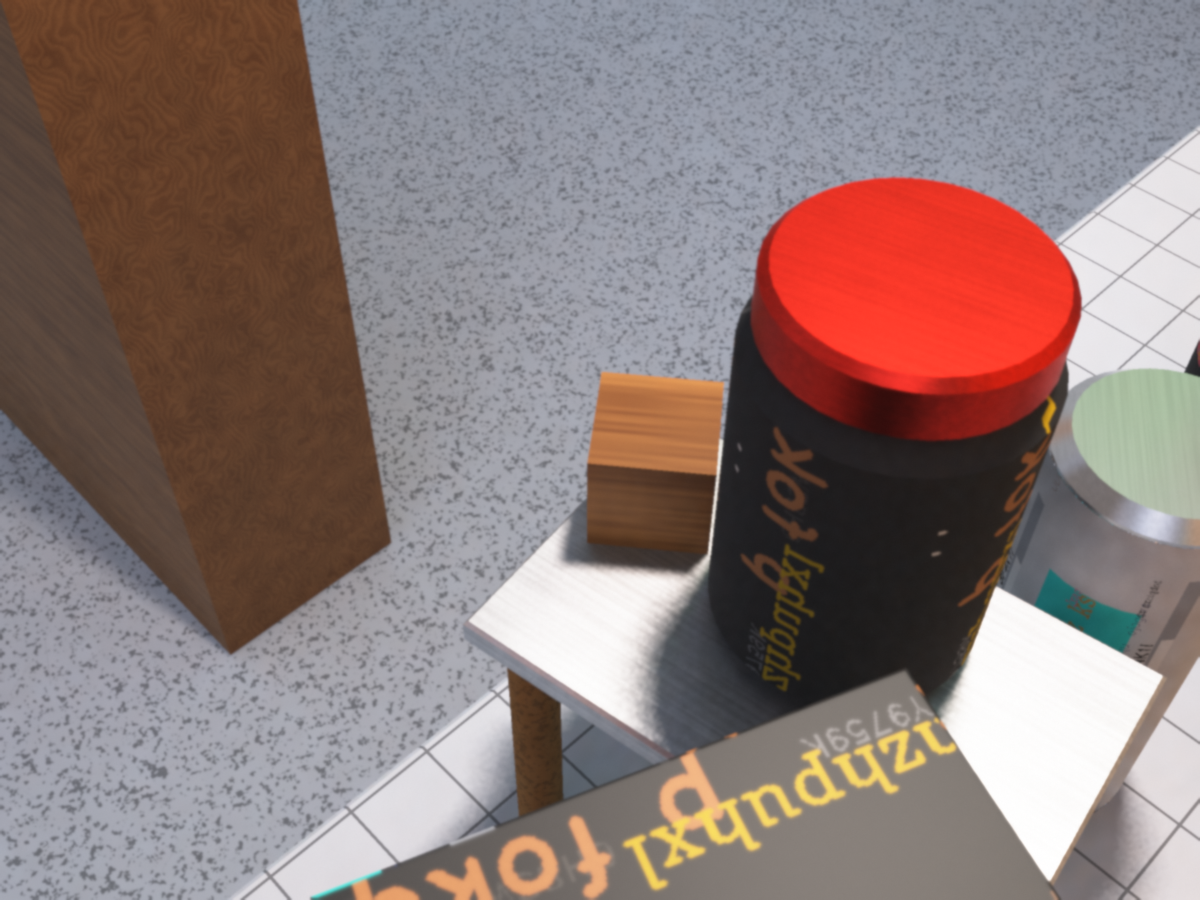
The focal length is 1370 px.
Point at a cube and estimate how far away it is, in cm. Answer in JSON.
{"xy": [653, 462], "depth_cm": 30.3}
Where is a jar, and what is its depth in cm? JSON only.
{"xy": [884, 430], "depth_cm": 22.9}
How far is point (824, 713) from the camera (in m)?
0.20
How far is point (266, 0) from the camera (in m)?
0.93
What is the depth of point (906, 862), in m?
0.18
